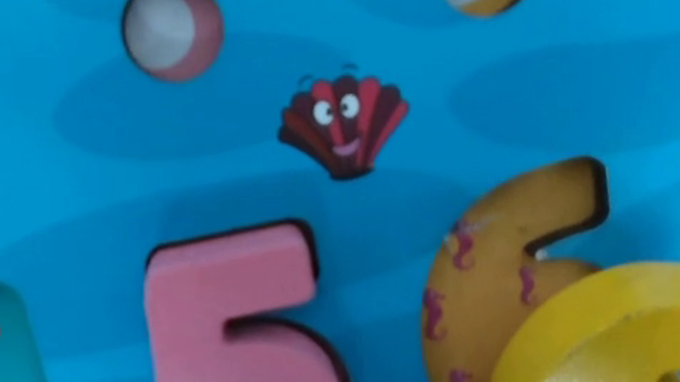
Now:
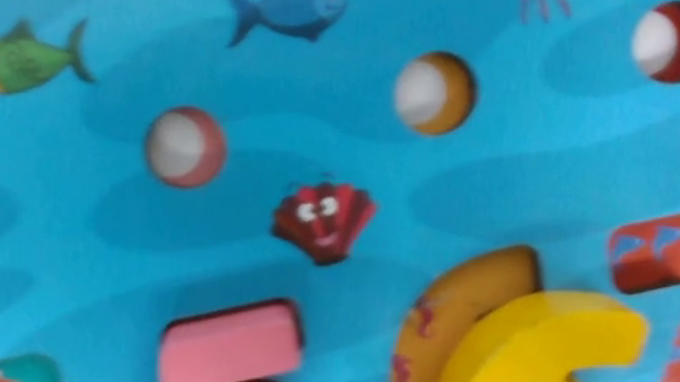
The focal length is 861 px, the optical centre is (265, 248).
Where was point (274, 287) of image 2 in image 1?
[283, 205]
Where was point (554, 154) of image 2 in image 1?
[629, 41]
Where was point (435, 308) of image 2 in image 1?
[475, 234]
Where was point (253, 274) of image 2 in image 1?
[257, 189]
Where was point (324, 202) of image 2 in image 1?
[344, 101]
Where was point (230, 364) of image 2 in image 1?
[230, 297]
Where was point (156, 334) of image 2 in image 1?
[141, 260]
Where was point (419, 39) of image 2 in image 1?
out of view
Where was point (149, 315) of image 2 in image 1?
[131, 238]
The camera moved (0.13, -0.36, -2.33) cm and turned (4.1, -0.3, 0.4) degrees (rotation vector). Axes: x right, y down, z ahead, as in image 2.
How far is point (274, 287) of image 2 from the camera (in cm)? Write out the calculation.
In image 1: (283, 205)
Lens distortion: small
With the camera's turn undone = (283, 205) rotated by (-4.1, 0.3, -0.4) degrees = (287, 267)
Parallax in y = 267 - 287 = -20 px
Pixels from centre = 267 - 248 = 19 px
Depth = (focal length * move down - pixels from centre * move ahead) / parallax = (861 * (-0.36) - 19 * (-2.33)) / (-20) = (-309.96 - (-44.27)) / (-20) = -265.69 / (-20) = 13.3 cm
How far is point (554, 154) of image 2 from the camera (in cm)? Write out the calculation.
In image 1: (629, 41)
Lens distortion: small
With the camera's turn undone = (629, 41) rotated by (-4.1, 0.3, -0.4) degrees = (628, 102)
Parallax in x = 628 - 554 = 74 px
Pixels from centre = 628 - 265 = 363 px
Depth = (focal length * move right - pixels from centre * move ahead) / parallax = (861 * 0.13 - 363 * (-2.33)) / 74 = (111.93 - (-845.79)) / 74 = 957.72 / 74 = 12.9 cm
